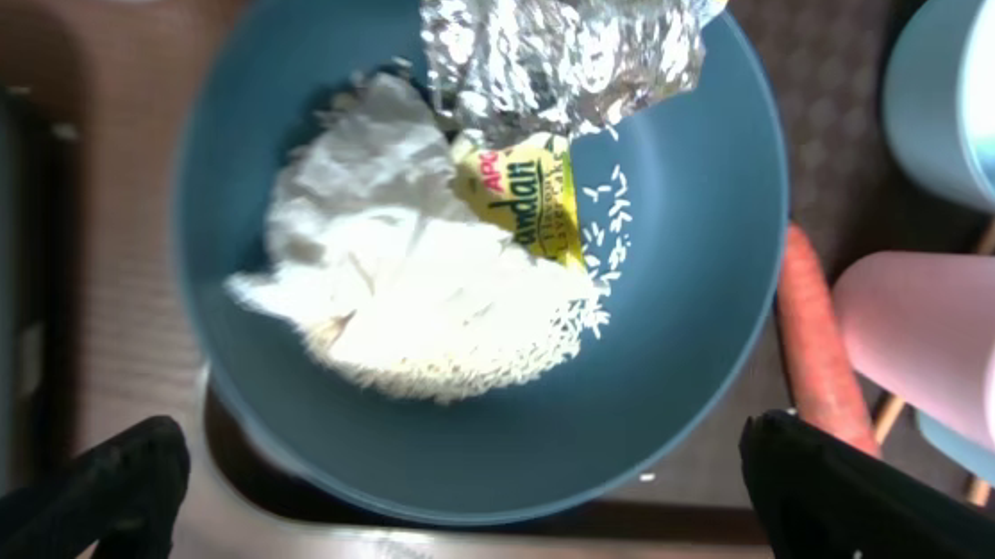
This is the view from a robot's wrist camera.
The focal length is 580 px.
- What is the forward (approach-axis) distance from the jaw tips to the blue bowl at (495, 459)?
(A) 5.7 centimeters
(B) 8.7 centimeters
- (B) 8.7 centimeters
- Please report the distance between the fingertips and the light blue cup at (956, 79).
(A) 23.5 centimeters
(B) 34.4 centimeters
- (A) 23.5 centimeters
- What's the distance to the smooth pinkish cup at (933, 309) from the camera position?
(A) 21.4 centimeters
(B) 11.2 centimeters
- (A) 21.4 centimeters
